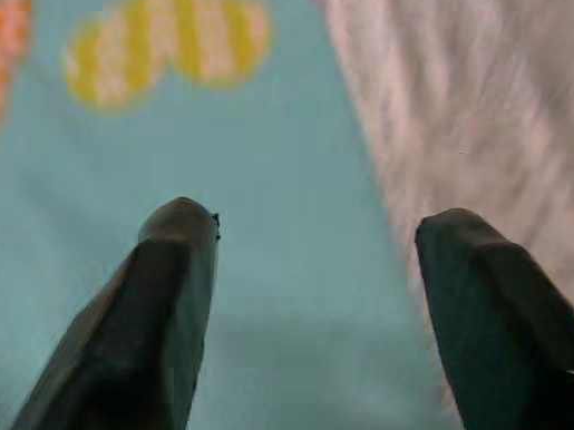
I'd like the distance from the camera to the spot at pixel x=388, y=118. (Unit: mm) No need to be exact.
approximately 248 millimeters
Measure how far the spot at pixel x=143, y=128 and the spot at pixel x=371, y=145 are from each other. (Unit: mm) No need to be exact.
approximately 128 millimeters
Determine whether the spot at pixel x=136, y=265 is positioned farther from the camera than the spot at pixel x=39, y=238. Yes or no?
no
